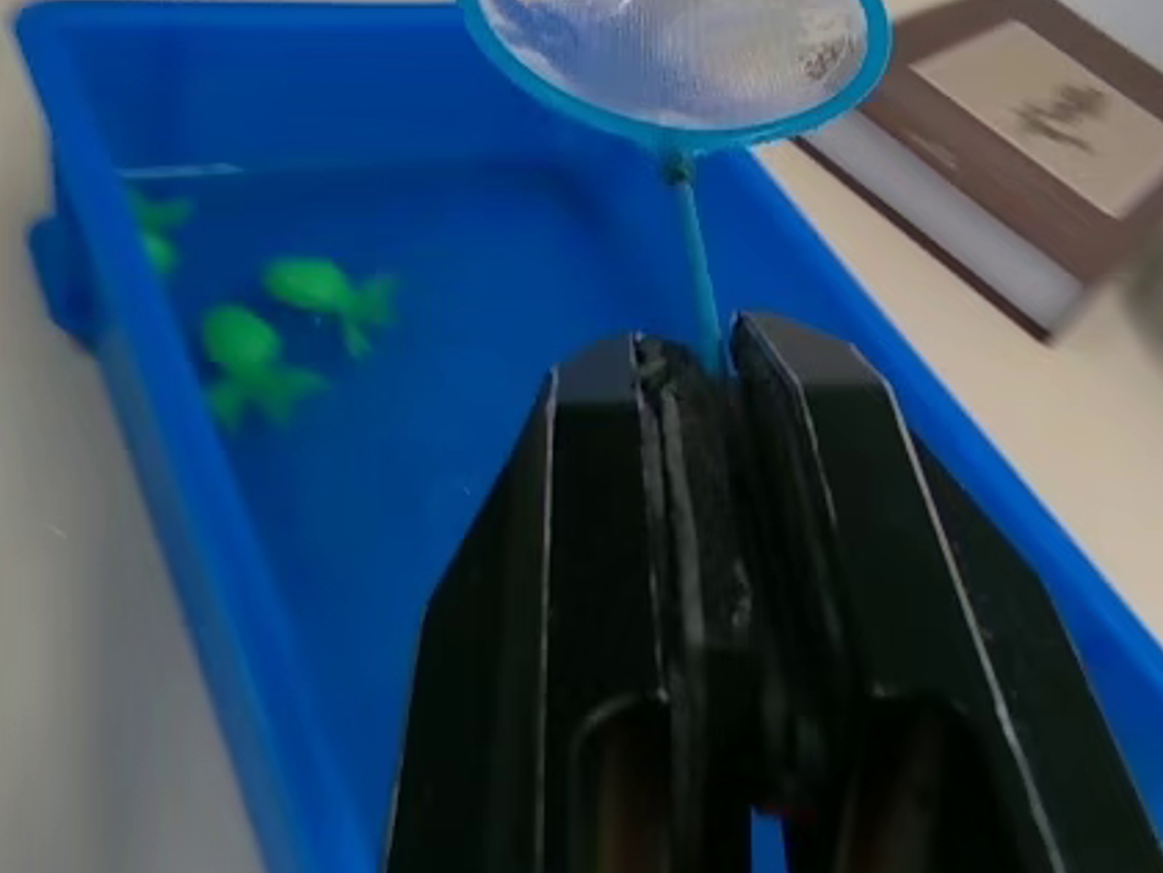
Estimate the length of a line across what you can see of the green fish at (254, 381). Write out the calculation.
Physical span ≈ 3.3 cm
Opposite edges: (203, 330), (289, 416)
Span in pixels = √((289 − 203)² + (416 − 330)²) = 122 px
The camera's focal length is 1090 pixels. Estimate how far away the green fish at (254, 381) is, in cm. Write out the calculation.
Distance from the camera = focal length × physical span ÷ span in pixels = 1090 × 3.3 ÷ 122 = 29.5 cm
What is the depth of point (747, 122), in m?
0.16
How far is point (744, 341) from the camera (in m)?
0.09
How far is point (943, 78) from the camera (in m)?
0.53
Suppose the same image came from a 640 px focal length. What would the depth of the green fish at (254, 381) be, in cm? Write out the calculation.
Distance from the camera = focal length × physical span ÷ span in pixels = 640 × 3.3 ÷ 122 = 17.3 cm
